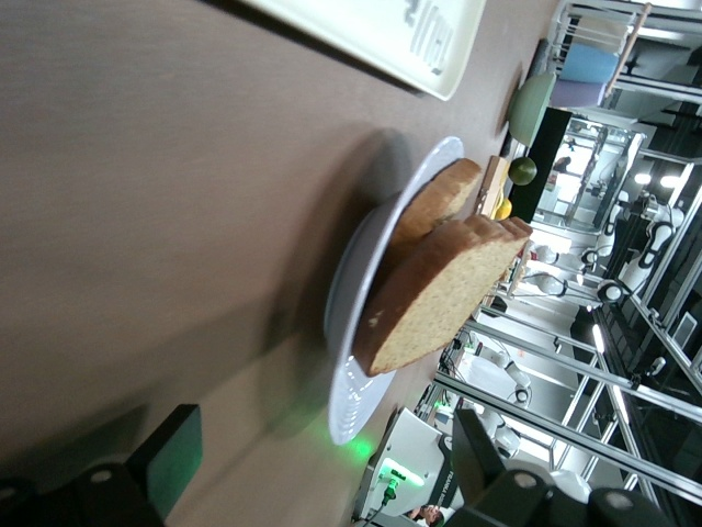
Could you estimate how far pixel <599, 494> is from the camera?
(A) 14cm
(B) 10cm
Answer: (B) 10cm
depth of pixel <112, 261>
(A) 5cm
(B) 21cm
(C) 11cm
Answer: (C) 11cm
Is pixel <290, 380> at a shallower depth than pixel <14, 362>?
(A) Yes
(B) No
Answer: (B) No
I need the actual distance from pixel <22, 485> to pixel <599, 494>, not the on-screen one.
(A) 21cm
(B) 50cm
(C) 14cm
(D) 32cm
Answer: (C) 14cm
